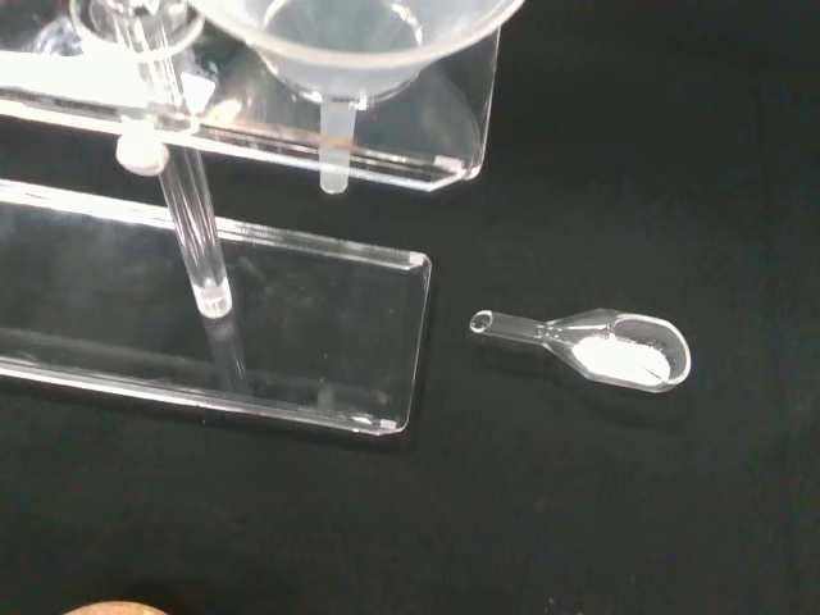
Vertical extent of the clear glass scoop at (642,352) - 0.026 metres.
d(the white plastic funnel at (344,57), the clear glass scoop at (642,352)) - 0.256 metres.
